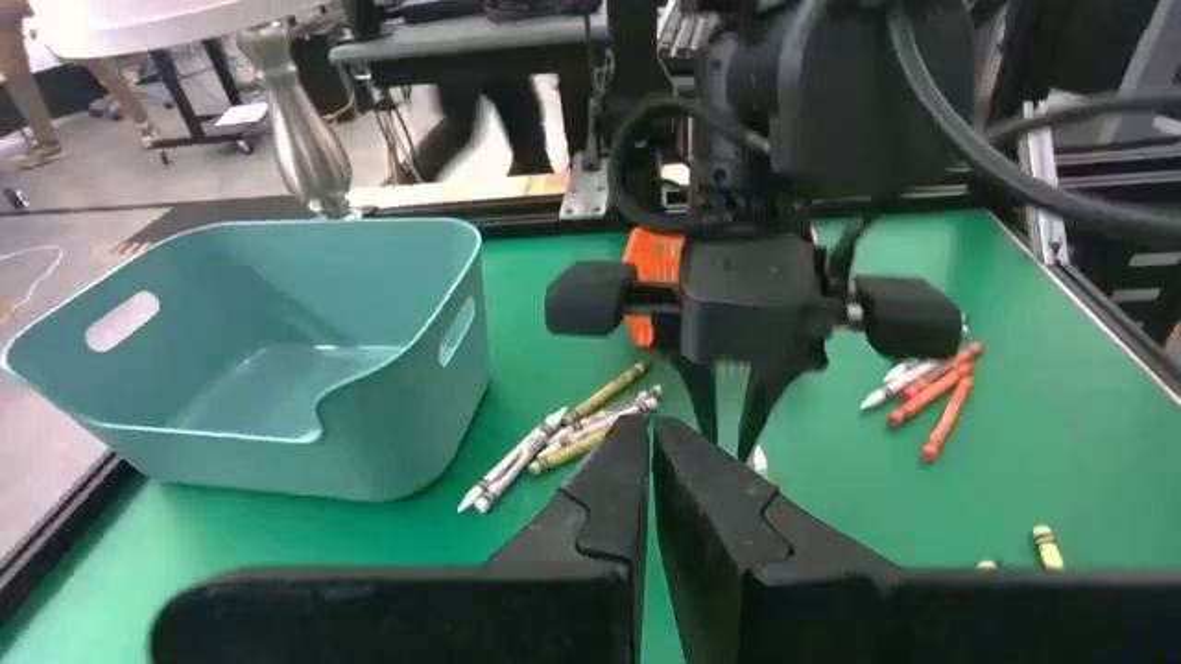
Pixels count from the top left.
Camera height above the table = 30.6 cm
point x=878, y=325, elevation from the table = 13.9 cm
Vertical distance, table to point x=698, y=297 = 17.6 cm
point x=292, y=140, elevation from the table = 15.6 cm
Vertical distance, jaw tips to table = 22.2 cm
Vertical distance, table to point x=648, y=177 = 4.9 cm
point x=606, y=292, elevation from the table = 14.6 cm
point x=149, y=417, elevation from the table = 2.5 cm
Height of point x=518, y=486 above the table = 0.0 cm
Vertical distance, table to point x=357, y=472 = 4.2 cm
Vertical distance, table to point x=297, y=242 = 10.0 cm
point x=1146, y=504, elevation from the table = 0.0 cm
